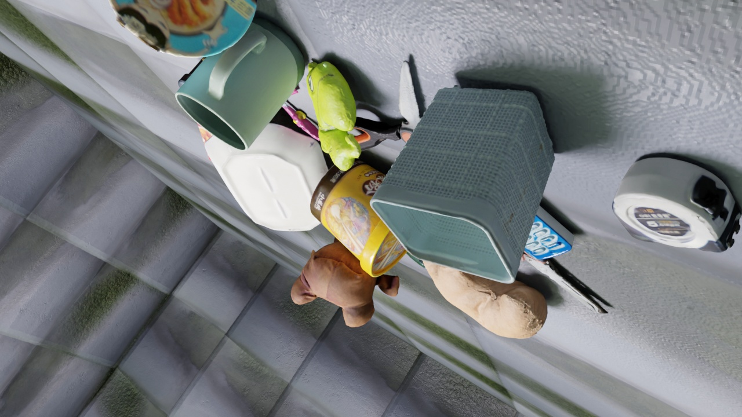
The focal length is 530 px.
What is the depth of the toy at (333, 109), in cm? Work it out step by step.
Opposite edges: (321, 61), (346, 170)
Actual span ≈ 10.7 cm
Apparent span = √((346 - 321)² + (170 - 61)²) = 112 px
Depth = focal length × actual span / apparent span = 530 × 10.7 / 112 = 50.6 cm
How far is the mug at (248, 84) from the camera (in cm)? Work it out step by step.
Opposite edges: (285, 32), (206, 129)
Actual span ≈ 11.7 cm
Apparent span = √((285 - 206)² + (129 - 32)²) = 125 px
Depth = focal length × actual span / apparent span = 530 × 11.7 / 125 = 49.6 cm
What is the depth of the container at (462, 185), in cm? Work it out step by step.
Opposite edges: (499, 89), (440, 265)
Actual span ≈ 13.4 cm
Apparent span = √((499 - 440)² + (265 - 89)²) = 186 px
Depth = focal length × actual span / apparent span = 530 × 13.4 / 186 = 38.2 cm
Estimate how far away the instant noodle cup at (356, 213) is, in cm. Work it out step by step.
Opposite edges: (327, 171), (404, 255)
Actual span ≈ 14.1 cm
Apparent span = √((404 - 327)² + (255 - 171)²) = 114 px
Depth = focal length × actual span / apparent span = 530 × 14.1 / 114 = 65.6 cm
